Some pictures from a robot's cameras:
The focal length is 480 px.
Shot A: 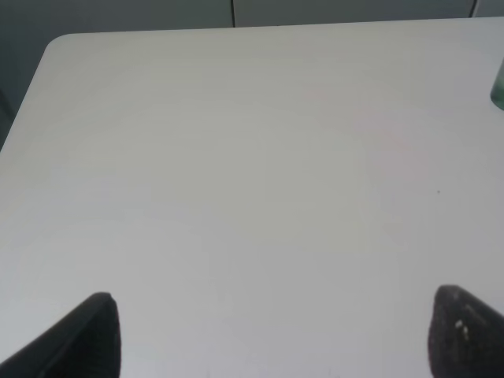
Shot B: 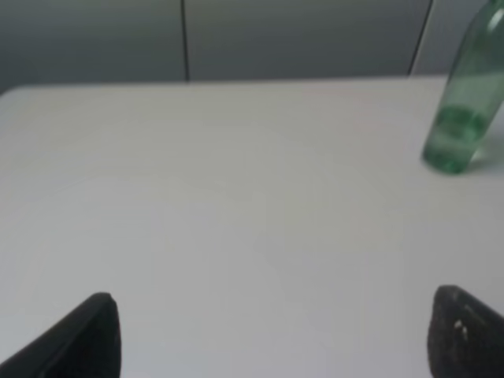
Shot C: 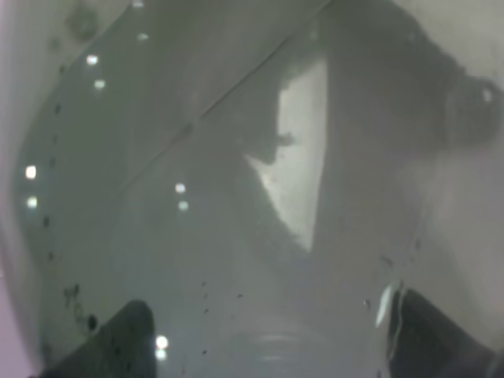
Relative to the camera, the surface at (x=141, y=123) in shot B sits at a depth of 59.0 cm.
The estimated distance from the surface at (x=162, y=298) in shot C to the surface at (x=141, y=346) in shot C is 5.6 cm.
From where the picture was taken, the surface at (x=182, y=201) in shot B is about 50.6 cm away.
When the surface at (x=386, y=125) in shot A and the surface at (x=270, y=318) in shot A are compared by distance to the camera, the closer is the surface at (x=270, y=318) in shot A.
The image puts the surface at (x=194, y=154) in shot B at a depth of 55.9 cm.
